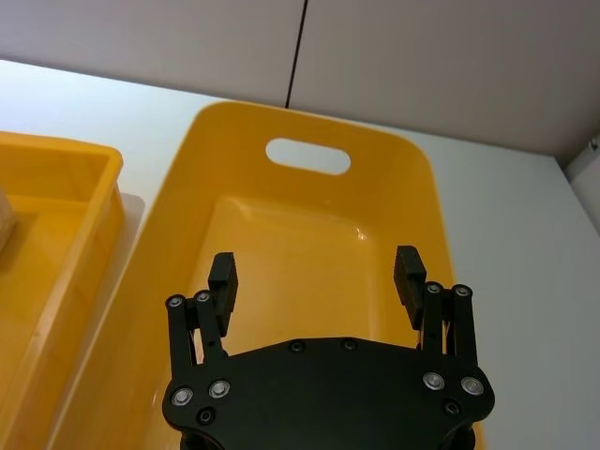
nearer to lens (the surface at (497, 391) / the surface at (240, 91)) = surface at (497, 391)
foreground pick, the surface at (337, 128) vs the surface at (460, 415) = surface at (460, 415)
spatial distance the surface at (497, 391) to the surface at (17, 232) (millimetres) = 436
